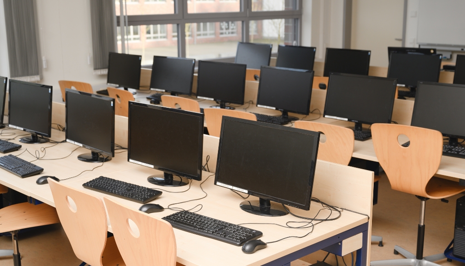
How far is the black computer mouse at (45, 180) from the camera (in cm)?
265.4
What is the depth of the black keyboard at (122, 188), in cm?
245.7
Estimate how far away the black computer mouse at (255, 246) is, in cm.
178.2
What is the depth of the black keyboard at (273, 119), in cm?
409.4
